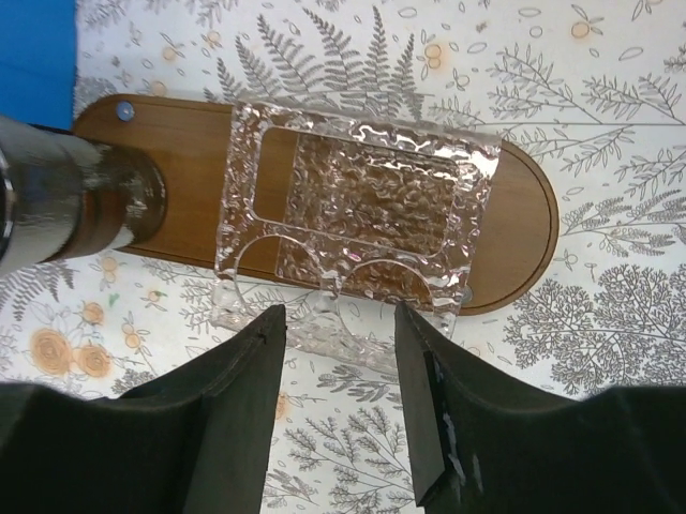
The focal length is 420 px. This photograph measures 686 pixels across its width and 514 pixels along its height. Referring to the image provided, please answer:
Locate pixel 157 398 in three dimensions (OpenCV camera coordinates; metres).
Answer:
(-0.031, 0.023, 0.069)

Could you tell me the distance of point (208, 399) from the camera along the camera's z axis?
0.07 meters

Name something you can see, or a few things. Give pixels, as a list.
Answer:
- clear holder (364, 203)

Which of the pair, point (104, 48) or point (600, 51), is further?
point (104, 48)

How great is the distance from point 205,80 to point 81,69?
0.10 meters

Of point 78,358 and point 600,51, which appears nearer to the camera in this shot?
point 600,51

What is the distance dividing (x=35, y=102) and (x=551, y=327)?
353 mm

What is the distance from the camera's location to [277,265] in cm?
25.6

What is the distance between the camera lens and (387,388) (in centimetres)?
28.4

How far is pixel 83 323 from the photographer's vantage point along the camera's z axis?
328mm

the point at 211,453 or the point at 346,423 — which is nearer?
the point at 211,453

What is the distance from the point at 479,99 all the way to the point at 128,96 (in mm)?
213

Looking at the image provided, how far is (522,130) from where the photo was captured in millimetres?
240

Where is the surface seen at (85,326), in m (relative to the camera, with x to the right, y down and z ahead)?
(-0.203, 0.051, 0.328)

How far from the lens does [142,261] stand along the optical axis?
30.7 centimetres

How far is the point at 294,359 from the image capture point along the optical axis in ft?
0.97

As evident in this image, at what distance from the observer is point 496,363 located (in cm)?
26.5

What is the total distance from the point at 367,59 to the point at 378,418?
0.762 feet
